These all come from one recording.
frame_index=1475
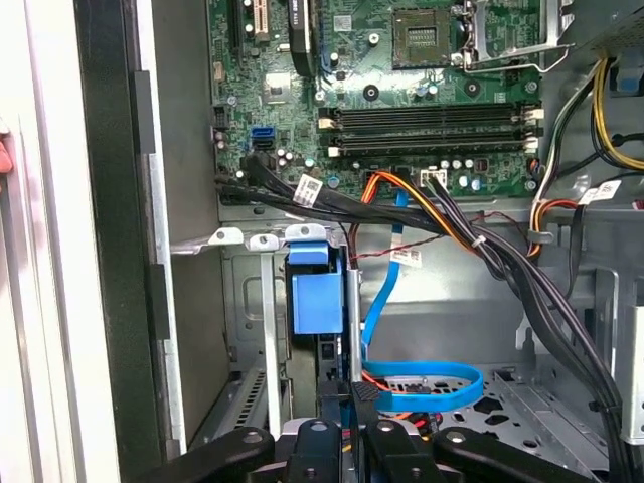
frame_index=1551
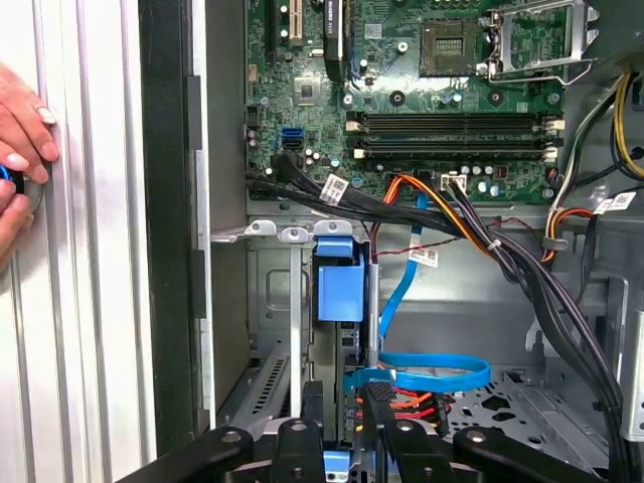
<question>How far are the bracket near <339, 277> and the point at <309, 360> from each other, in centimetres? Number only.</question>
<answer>4.6</answer>
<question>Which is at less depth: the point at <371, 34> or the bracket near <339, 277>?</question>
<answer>bracket near <339, 277></answer>
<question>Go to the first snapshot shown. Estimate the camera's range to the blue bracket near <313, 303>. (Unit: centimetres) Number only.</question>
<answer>17.2</answer>
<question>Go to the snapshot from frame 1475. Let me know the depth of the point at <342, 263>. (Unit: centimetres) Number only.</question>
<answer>18.4</answer>
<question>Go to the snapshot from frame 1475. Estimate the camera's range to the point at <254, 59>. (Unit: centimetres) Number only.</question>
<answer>29.9</answer>
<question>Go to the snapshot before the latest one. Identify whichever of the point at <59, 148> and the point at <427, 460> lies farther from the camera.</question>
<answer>point at <59, 148></answer>
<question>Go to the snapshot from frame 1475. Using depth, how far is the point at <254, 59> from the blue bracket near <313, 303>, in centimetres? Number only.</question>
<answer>21.4</answer>
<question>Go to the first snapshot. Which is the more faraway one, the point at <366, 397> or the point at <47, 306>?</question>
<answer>point at <47, 306></answer>
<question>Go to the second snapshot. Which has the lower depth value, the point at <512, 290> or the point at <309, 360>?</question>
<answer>point at <309, 360></answer>
